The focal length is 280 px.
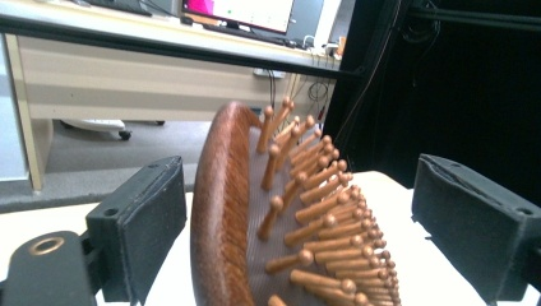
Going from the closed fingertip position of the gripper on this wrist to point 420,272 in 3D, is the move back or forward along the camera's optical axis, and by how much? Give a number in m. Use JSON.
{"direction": "forward", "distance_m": 0.208}

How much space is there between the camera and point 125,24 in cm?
101.4

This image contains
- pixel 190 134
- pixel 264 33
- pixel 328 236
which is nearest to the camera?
pixel 328 236

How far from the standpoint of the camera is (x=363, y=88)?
1312 millimetres

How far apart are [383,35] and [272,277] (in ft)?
4.561

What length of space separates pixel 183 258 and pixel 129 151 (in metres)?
1.510

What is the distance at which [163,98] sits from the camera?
1.254 meters

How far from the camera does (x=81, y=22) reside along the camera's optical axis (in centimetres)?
93.7

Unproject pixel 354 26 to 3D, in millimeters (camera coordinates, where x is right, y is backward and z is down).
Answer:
(366, -1215, -560)

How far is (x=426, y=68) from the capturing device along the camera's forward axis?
125.9cm

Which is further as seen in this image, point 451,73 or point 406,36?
point 406,36

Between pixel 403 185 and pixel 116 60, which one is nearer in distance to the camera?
pixel 116 60

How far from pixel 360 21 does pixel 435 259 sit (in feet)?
3.726

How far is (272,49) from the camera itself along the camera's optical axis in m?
1.360

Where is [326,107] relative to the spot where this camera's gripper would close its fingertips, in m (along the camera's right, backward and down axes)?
(0.330, -1.596, -0.288)

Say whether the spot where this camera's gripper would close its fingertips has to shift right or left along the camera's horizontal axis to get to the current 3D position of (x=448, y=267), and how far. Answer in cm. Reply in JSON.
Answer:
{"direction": "right", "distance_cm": 21.0}

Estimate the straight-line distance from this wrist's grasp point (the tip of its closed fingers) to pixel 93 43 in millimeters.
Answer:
884

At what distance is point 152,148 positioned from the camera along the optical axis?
1.662m

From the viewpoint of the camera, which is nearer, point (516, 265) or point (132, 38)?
point (516, 265)

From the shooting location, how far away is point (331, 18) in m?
4.432

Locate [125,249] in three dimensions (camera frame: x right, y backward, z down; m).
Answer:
(-0.032, -0.062, 0.022)

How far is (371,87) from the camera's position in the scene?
130.8 centimetres

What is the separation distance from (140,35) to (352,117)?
3.257 feet

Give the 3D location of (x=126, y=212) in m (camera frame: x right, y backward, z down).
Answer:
(-0.033, -0.062, 0.013)

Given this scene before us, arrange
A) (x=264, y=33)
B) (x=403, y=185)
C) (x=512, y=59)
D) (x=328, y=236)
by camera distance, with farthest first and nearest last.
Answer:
(x=264, y=33) > (x=403, y=185) > (x=512, y=59) > (x=328, y=236)

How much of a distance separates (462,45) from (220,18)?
115.6 centimetres

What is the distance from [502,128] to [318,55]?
89.8cm
